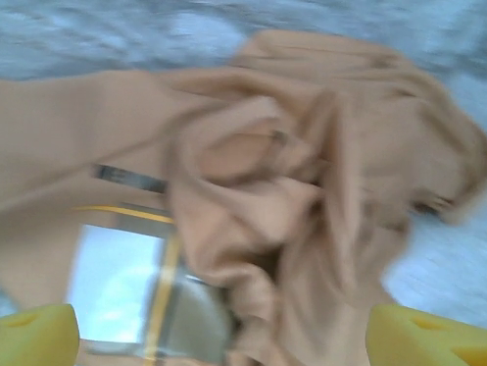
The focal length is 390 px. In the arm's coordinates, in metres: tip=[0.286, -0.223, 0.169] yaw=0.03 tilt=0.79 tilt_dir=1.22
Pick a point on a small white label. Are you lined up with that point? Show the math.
Small white label: pixel (117, 264)
Where the gripper would land if lowered straight down: (138, 305)
Offset right in the picture: about -0.013 m
Offset up in the picture: about 0.022 m
Picture right, in the arm's axes = (cos(yaw), sin(yaw)) = (cos(0.03), sin(0.03)) = (1.000, 0.030)
Picture up, in the arm's axes = (-sin(yaw), cos(yaw)) = (-0.030, 1.000)
Move = offset right * picture right + offset up * picture up = -0.013 * (1.000, 0.030) + 0.022 * (-0.030, 1.000) = (-0.014, 0.022) m
Goal = tip + move = (0.286, -0.223) + (-0.014, 0.022) = (0.272, -0.201) m
Distance to move = sqrt((-0.014)^2 + 0.022^2) = 0.026 m
Lined up (within 0.02 m)? 0.026 >= 0.02, so no
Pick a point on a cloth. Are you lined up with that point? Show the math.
Cloth: pixel (297, 153)
Where the gripper would land if lowered straight down: (138, 305)
Offset right in the picture: about 0.090 m
Offset up in the picture: about 0.091 m
Picture right, in the arm's axes = (cos(yaw), sin(yaw)) = (cos(0.03), sin(0.03)) = (1.000, 0.030)
Picture up, in the arm's axes = (-sin(yaw), cos(yaw)) = (-0.030, 1.000)
Move = offset right * picture right + offset up * picture up = 0.090 * (1.000, 0.030) + 0.091 * (-0.030, 1.000) = (0.087, 0.094) m
Goal = tip + move = (0.286, -0.223) + (0.087, 0.094) = (0.373, -0.129) m
Distance to move = sqrt(0.087^2 + 0.094^2) = 0.128 m
Lined up (within 0.02 m)? 0.128 >= 0.02, so no
